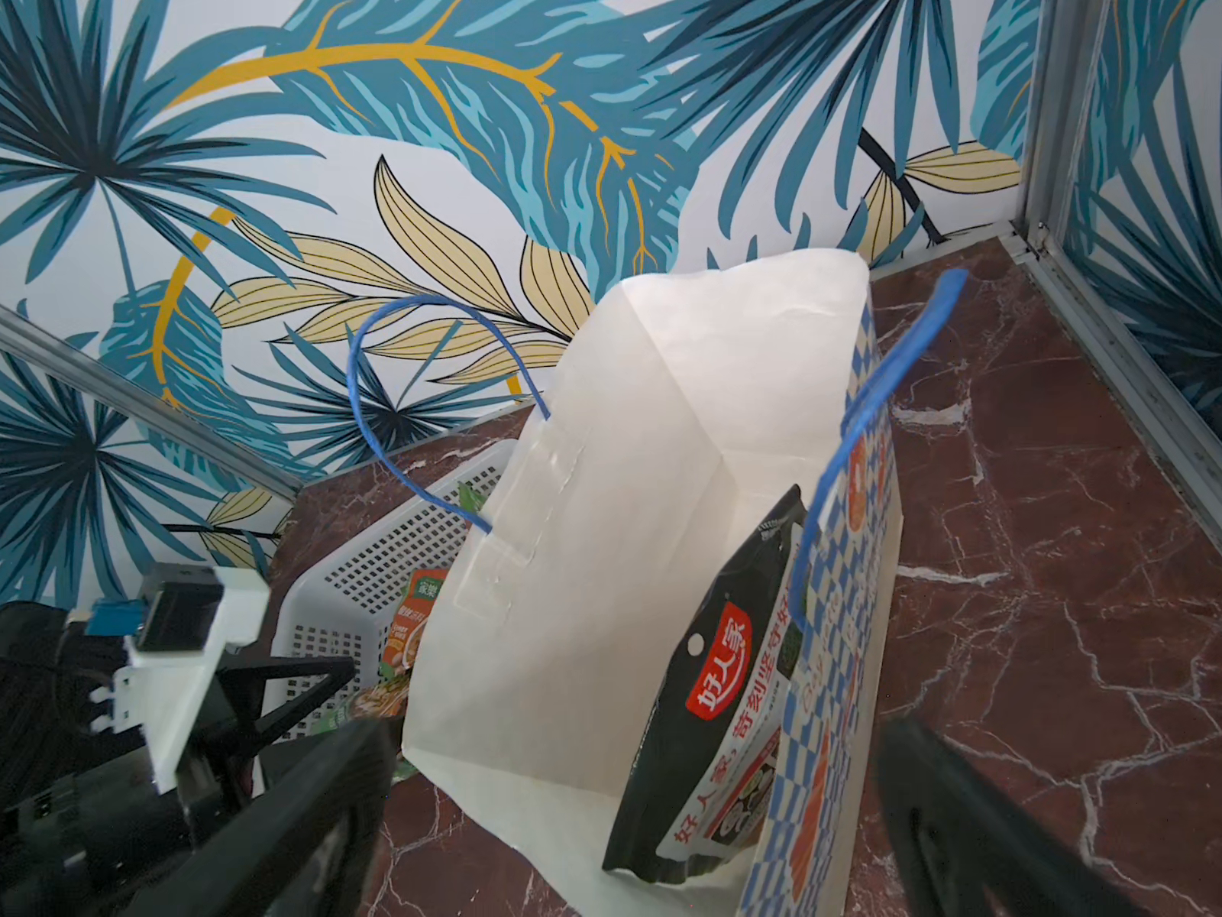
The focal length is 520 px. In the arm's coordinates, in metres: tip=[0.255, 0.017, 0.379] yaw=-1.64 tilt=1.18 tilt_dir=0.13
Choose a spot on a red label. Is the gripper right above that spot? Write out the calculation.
Red label: at (725, 673)
Spot straight below the gripper: (783, 819)
Offset right in the picture ≈ -0.018 m
Offset up in the picture ≈ 0.052 m
Picture right, in the arm's axes = (cos(yaw), sin(yaw)) = (cos(-1.64), sin(-1.64)) = (-0.069, -0.998)
Picture up, in the arm's axes = (-sin(yaw), cos(yaw)) = (0.998, -0.069)
Move = offset right · picture right + offset up · picture up = -0.018 · (-0.069, -0.998) + 0.052 · (0.998, -0.069) = (0.053, 0.014) m
Goal = tip + move = (0.255, 0.017) + (0.053, 0.014) = (0.308, 0.031) m
Distance to move = √(0.053² + 0.014²) = 0.055 m
Lined up (within 0.02 m)? 0.055 ≥ 0.02, so no
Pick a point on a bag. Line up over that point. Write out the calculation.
Bag: at (710, 374)
Spot straight below the gripper: (783, 819)
Offset right in the picture ≈ -0.016 m
Offset up in the picture ≈ 0.263 m
Picture right, in the arm's axes = (cos(yaw), sin(yaw)) = (cos(-1.64), sin(-1.64)) = (-0.069, -0.998)
Picture up, in the arm's axes = (-sin(yaw), cos(yaw)) = (0.998, -0.069)
Move = offset right · picture right + offset up · picture up = -0.016 · (-0.069, -0.998) + 0.263 · (0.998, -0.069) = (0.264, -0.002) m
Goal = tip + move = (0.255, 0.017) + (0.264, -0.002) = (0.519, 0.015) m
Distance to move = √(0.264² + (-0.002)²) = 0.264 m
Lined up before the move (within 0.02 m)? 0.264 ≥ 0.02, so no
